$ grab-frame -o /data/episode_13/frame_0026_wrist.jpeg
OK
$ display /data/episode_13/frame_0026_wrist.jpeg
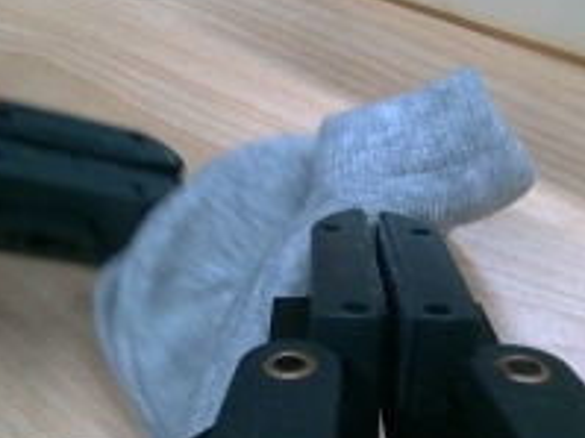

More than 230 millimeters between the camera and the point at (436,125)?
no

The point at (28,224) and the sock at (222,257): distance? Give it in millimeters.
41 millimeters

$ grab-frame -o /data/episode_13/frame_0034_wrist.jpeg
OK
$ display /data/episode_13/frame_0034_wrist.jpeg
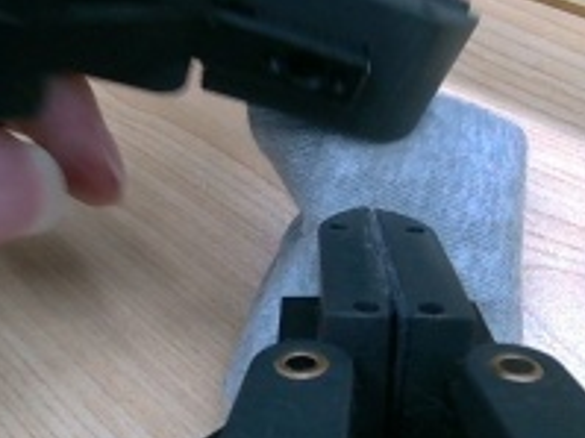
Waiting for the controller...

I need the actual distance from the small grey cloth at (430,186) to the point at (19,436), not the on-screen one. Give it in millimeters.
About 94 millimeters.

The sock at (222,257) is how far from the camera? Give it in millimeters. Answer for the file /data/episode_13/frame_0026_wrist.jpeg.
The sock at (222,257) sits about 116 millimeters away.

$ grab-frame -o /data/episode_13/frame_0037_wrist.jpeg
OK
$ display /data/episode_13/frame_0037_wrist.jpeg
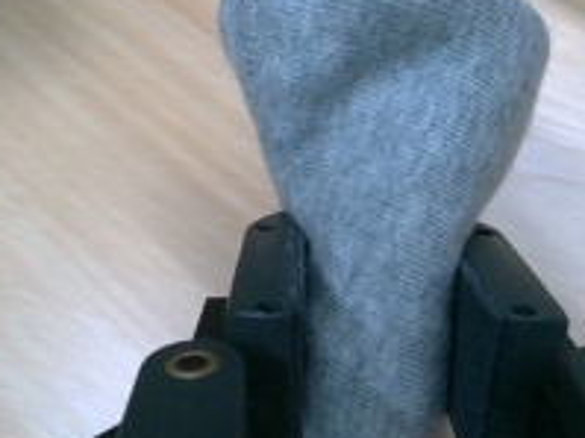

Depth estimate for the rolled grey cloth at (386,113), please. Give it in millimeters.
About 88 millimeters.

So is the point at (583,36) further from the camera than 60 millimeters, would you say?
yes

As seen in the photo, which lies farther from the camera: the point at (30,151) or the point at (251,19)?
The point at (30,151) is the more distant one.

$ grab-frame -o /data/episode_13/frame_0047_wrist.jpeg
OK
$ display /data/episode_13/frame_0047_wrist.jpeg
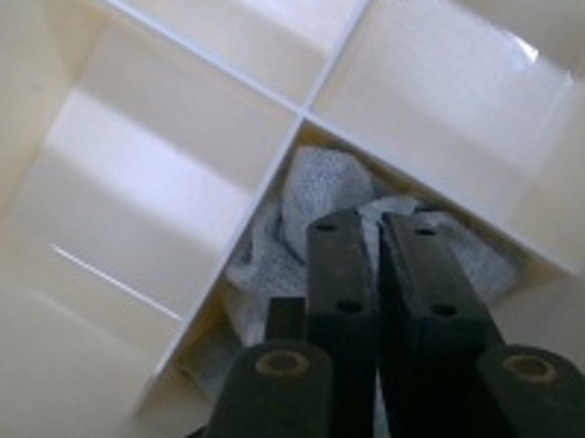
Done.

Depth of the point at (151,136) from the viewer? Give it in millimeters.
Maybe 162 millimeters.

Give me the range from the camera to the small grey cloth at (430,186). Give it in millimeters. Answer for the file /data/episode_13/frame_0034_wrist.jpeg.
It's about 98 millimeters away.

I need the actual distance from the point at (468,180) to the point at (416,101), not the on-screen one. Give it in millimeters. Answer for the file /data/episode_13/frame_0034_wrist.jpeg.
They're about 15 millimeters apart.

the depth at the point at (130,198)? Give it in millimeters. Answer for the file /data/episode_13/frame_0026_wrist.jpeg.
122 millimeters, roughly.

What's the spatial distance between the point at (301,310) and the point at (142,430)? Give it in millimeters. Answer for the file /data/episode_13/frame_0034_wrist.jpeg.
Straight line: 55 millimeters.

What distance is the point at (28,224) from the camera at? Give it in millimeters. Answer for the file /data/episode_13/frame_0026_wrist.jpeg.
126 millimeters.

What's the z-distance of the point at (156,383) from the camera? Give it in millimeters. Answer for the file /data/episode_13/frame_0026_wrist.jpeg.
Depth: 110 millimeters.

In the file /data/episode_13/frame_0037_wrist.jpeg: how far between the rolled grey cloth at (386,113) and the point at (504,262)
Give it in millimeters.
Straight line: 27 millimeters.

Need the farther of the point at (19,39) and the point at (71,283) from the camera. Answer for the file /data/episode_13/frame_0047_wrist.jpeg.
The point at (71,283) is further.

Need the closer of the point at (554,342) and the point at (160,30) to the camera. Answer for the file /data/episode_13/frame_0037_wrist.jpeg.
The point at (554,342) sits closer.

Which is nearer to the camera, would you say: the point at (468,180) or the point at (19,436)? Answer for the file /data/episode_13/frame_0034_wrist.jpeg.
Going with the point at (468,180).

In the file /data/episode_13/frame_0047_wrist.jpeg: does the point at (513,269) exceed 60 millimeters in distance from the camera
yes

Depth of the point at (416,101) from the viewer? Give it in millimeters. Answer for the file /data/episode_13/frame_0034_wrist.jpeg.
I'd say 94 millimeters.

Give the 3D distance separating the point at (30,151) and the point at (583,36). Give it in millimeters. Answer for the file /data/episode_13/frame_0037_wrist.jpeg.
approx 137 millimeters

